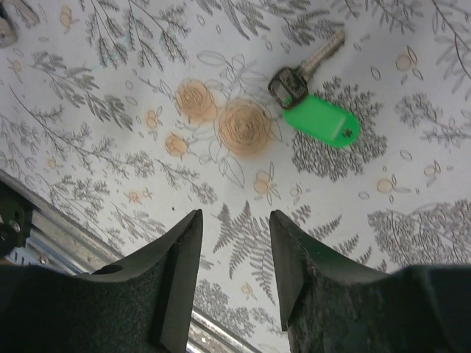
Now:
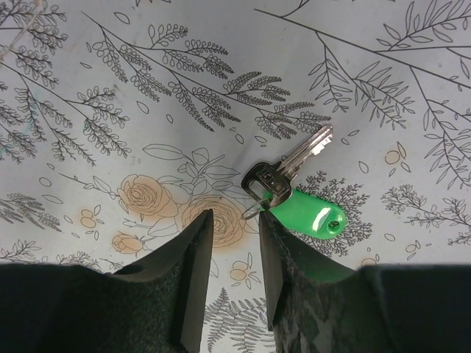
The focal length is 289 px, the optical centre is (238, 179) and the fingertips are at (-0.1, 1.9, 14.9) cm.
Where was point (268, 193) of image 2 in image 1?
[289, 97]
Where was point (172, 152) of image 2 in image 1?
[217, 58]
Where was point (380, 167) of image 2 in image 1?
[392, 73]
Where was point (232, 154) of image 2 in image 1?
[262, 60]
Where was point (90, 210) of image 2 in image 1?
[154, 111]
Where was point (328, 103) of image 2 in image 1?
[342, 10]
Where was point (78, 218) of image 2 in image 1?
[145, 119]
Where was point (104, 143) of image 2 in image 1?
[172, 52]
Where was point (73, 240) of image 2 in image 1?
[139, 139]
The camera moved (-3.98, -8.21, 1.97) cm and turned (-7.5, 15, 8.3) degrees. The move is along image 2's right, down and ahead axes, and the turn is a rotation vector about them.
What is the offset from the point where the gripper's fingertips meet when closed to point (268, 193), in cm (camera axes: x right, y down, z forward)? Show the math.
Same point in image 1: (289, 97)
Lens distortion: small
Corrected for the turn = (289, 97) rotated by (7.5, -15, -8.3) degrees = (198, 54)
Parallax in y = 54 - 193 = -139 px
Pixels from centre = 54 - 179 = -125 px
Depth = (focal length * move down - pixels from centre * move ahead) / parallax = (289 * (-8.21) - (-125) * 1.97) / (-139) = (-2372.69 - (-246.25)) / (-139) = -2126.44 / (-139) = 15.3 cm
Right of the camera = (x - centre x) * depth / focal length = (268 - 238) * 15.3 / 289 = 1.6 cm
Down from the camera = (y - centre y) * depth / focal length = (193 - 179) * 15.3 / 289 = 0.7 cm
Offset = (right, down, depth) - fingertips = (1.6, 0.7, 15.3) - (-0.1, 1.9, 14.9) = (1.7, -1.2, 0.4) cm
Would the fingertips close on that exact spot? maybe
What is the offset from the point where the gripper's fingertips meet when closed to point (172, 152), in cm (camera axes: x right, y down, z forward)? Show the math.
Same point in image 1: (217, 58)
Lens distortion: small
Corrected for the turn = (217, 58) rotated by (7.5, -15, -8.3) degrees = (110, 11)
Parallax in y = 11 - 152 = -141 px
Pixels from centre = 11 - 179 = -168 px
Depth = (focal length * move down - pixels from centre * move ahead) / parallax = (289 * (-8.21) - (-168) * 1.97) / (-141) = (-2372.69 - (-330.96)) / (-141) = -2041.73 / (-141) = 14.5 cm
Right of the camera = (x - centre x) * depth / focal length = (172 - 238) * 14.5 / 289 = -3.3 cm
Down from the camera = (y - centre y) * depth / focal length = (152 - 179) * 14.5 / 289 = -1.4 cm
Offset = (right, down, depth) - fingertips = (-3.3, -1.4, 14.5) - (-0.1, 1.9, 14.9) = (-3.2, -3.3, -0.4) cm
Would the fingertips close on that exact spot? no
